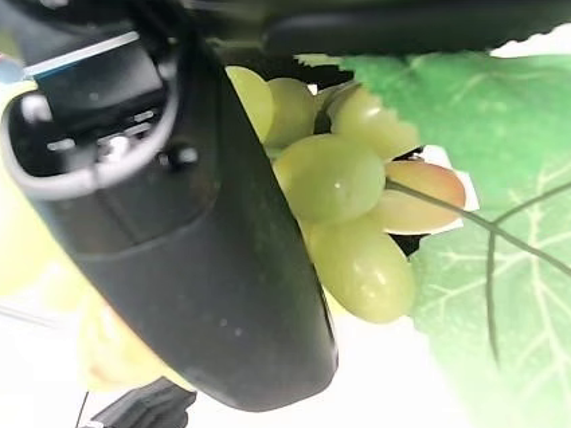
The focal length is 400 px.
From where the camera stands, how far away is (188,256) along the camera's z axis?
6.5cm

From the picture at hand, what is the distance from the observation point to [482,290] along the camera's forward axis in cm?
10.7

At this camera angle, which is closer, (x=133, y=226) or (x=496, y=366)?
(x=133, y=226)

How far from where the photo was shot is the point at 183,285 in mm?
70

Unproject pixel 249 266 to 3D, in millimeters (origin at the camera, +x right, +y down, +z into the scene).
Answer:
(-7, 9, 73)

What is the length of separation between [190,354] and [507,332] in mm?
79

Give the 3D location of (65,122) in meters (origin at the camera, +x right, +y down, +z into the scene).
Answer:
(-0.031, -0.013, 0.057)

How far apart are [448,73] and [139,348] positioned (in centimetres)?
9.2

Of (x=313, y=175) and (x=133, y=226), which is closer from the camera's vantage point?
(x=133, y=226)

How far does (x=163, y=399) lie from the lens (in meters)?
0.283

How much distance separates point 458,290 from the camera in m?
0.111

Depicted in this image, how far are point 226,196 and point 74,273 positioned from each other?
0.055 metres

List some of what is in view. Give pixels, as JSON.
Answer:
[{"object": "grapes", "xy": [335, 185]}, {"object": "leaf", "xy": [547, 269]}]

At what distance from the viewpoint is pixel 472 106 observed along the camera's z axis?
0.278 ft

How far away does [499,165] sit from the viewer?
9.2 cm

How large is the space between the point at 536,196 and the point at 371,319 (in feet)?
0.170

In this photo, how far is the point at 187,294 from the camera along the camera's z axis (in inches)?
2.83
